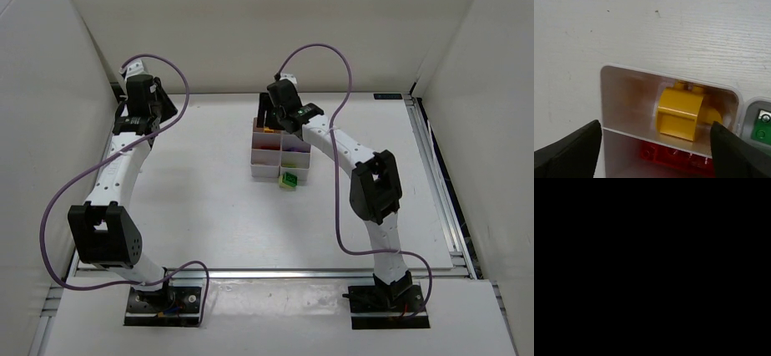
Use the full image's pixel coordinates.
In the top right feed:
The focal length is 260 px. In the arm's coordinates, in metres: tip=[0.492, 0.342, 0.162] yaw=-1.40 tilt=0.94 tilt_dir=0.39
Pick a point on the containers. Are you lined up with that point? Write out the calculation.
Containers: at (614, 92)
Spot straight below the gripper: (676, 122)
Gap right in the image ≈ -0.043 m
Gap up in the image ≈ 0.023 m
Image right, in the arm's axes = (cos(yaw), sin(yaw)) = (cos(-1.40), sin(-1.40)) = (0.170, -0.985)
Image up, in the arm's axes = (-sin(yaw), cos(yaw)) = (0.985, 0.170)
Move = gap right · image right + gap up · image up = -0.043 · (0.170, -0.985) + 0.023 · (0.985, 0.170) = (0.015, 0.046) m
Goal = tip + move = (0.492, 0.342) + (0.015, 0.046) = (0.507, 0.388) m
Length of the move = √(0.015² + 0.046²) = 0.048 m
Lined up (within 0.02 m)? 0.048 ≥ 0.02, so no
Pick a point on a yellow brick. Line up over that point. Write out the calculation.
Yellow brick: at (680, 114)
Spot straight below the gripper: (676, 122)
Gap right in the image ≈ 0.004 m
Gap up in the image ≈ 0.007 m
Image right, in the arm's axes = (cos(yaw), sin(yaw)) = (cos(-1.40), sin(-1.40)) = (0.170, -0.985)
Image up, in the arm's axes = (-sin(yaw), cos(yaw)) = (0.985, 0.170)
Move = gap right · image right + gap up · image up = 0.004 · (0.170, -0.985) + 0.007 · (0.985, 0.170) = (0.008, -0.003) m
Goal = tip + move = (0.492, 0.342) + (0.008, -0.003) = (0.500, 0.339) m
Length of the move = √(0.008² + (-0.003)²) = 0.009 m
Already lined up (within 0.02 m)? 0.009 < 0.02, so yes
